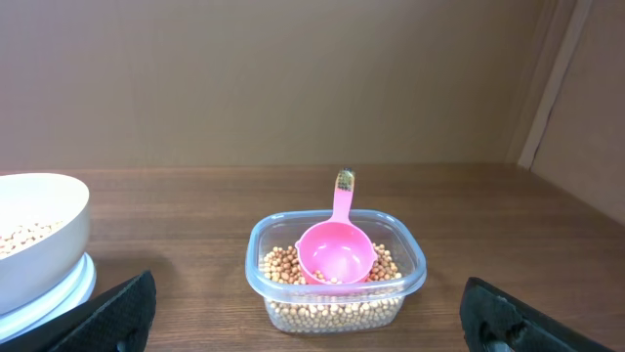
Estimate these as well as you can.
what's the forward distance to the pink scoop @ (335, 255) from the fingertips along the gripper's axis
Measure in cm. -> Projected onto the approach axis, the distance from the fingertips to the pink scoop @ (335, 255) comes to 19.8 cm.
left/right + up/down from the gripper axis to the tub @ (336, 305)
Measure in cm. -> To line the gripper up with the tub @ (336, 305) in its own frame, it should move 2.2 cm to the right and 14.0 cm down.
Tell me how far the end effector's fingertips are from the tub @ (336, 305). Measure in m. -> Distance from the claw tips to the tub @ (336, 305) is estimated at 0.190 m.
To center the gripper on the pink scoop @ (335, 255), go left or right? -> Measured against the claw, the pink scoop @ (335, 255) lies right.
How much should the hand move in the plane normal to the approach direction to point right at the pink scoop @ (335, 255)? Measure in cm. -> The sideways and vertical offset from the gripper's axis to the pink scoop @ (335, 255) is 2.6 cm to the right and 14.5 cm down.
